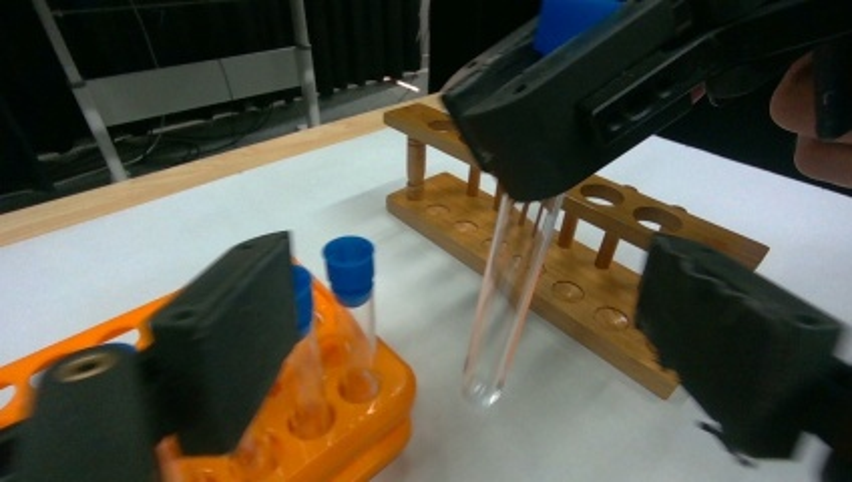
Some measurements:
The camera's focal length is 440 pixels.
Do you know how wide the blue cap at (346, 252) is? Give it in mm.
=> 14
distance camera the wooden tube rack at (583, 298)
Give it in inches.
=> 10.5
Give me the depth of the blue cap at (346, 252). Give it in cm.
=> 14.0
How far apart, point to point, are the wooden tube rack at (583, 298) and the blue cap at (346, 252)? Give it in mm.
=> 180
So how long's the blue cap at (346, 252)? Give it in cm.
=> 2.2
